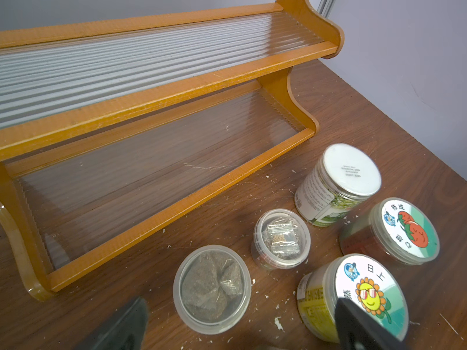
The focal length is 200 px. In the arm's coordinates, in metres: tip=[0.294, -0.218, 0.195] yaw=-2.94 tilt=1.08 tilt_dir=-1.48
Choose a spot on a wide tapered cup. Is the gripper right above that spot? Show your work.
Wide tapered cup: pixel (212, 288)
Going straight down, the gripper lands at: (216, 317)
Gap right in the image ≈ -0.005 m
Gap up in the image ≈ 0.025 m
Image right, in the arm's axes = (cos(yaw), sin(yaw)) = (cos(-2.94), sin(-2.94)) = (-0.980, -0.200)
Image up, in the arm's axes = (-sin(yaw), cos(yaw)) = (0.200, -0.980)
Move = gap right × image right + gap up × image up = -0.005 × (-0.980, -0.200) + 0.025 × (0.200, -0.980) = (0.010, -0.024) m
Target = tip + move = (0.294, -0.218) + (0.010, -0.024) = (0.304, -0.242) m
Length of the move = √(0.010² + (-0.024)²) = 0.026 m
Lined up (within 0.02 m)? 0.026 ≥ 0.02, so no
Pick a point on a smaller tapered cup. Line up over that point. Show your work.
Smaller tapered cup: pixel (280, 239)
Going straight down, the gripper lands at: (216, 317)
Gap right in the image ≈ 0.073 m
Gap up in the image ≈ 0.076 m
Image right, in the arm's axes = (cos(yaw), sin(yaw)) = (cos(-2.94), sin(-2.94)) = (-0.980, -0.200)
Image up, in the arm's axes = (-sin(yaw), cos(yaw)) = (0.200, -0.980)
Move = gap right × image right + gap up × image up = 0.073 × (-0.980, -0.200) + 0.076 × (0.200, -0.980) = (-0.056, -0.089) m
Target = tip + move = (0.294, -0.218) + (-0.056, -0.089) = (0.238, -0.307) m
Length of the move = √((-0.056)² + (-0.089)²) = 0.105 m
Lined up already (within 0.02 m)? 0.105 ≥ 0.02, so no
